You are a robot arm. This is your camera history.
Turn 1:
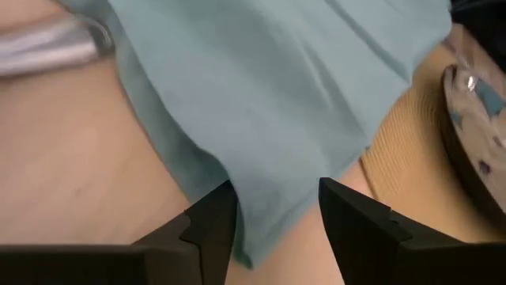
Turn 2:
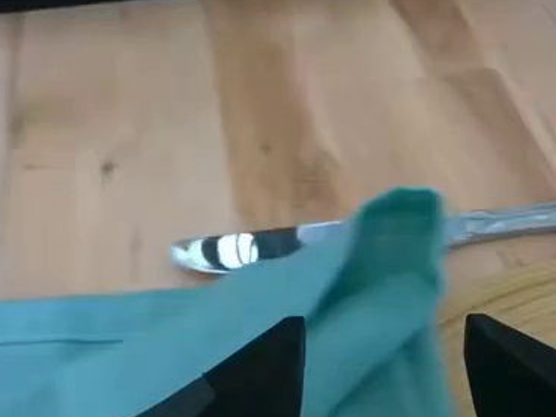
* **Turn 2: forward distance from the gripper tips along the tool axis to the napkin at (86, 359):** 0.03 metres
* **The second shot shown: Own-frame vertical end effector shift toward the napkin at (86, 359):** Down
